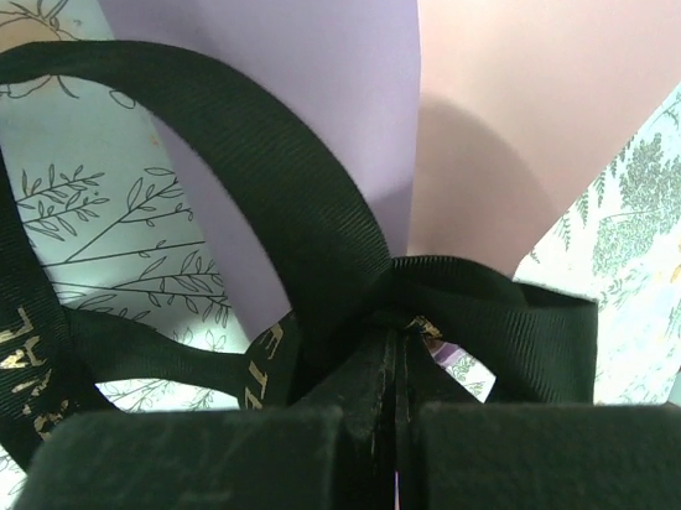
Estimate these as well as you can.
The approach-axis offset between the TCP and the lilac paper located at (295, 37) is 1.9 in.
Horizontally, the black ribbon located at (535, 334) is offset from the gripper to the right.
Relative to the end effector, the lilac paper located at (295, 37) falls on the left.
